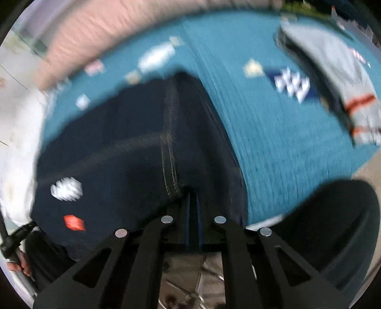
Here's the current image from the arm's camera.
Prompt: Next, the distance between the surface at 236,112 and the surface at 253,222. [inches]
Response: about 5.8 in

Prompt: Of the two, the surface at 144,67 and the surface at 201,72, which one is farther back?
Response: the surface at 144,67

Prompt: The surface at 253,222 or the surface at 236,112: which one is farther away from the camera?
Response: the surface at 236,112

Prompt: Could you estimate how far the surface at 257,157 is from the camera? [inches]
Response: about 6.9 in

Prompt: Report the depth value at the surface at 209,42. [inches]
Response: about 10.3 in

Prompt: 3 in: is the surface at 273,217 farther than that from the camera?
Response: yes

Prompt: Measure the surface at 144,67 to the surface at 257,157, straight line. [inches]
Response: about 11.6 in

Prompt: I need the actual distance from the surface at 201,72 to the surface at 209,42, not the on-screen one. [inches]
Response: about 4.6 in

